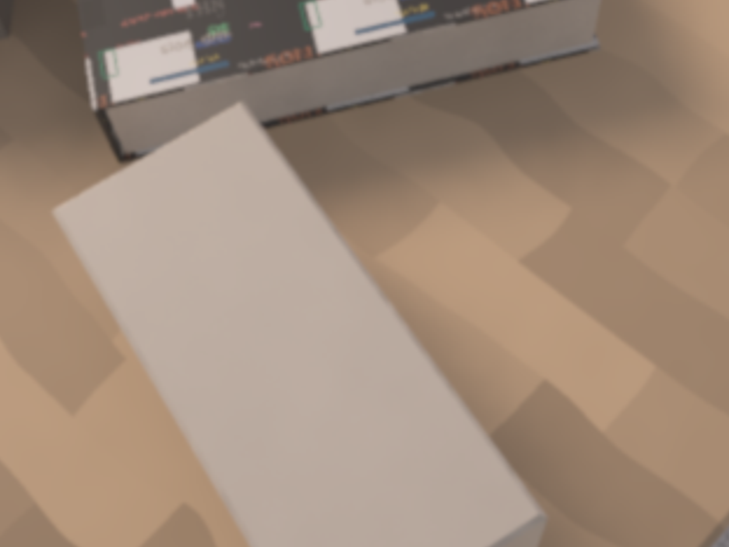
<question>Camera-to-block seen at (302, 393) range?</question>
<answer>226 millimeters</answer>
<question>Please identify which of the point at (489, 29) and the point at (122, 188) is nearest the camera.</question>
<answer>the point at (122, 188)</answer>
<question>Camera distance of the point at (155, 300)?</question>
<answer>237 millimeters</answer>
<question>Which is closer: the point at (611, 89), the point at (169, 286)?</question>
<answer>the point at (169, 286)</answer>
<question>distance from camera to the point at (181, 478)?</question>
<answer>263 millimeters</answer>
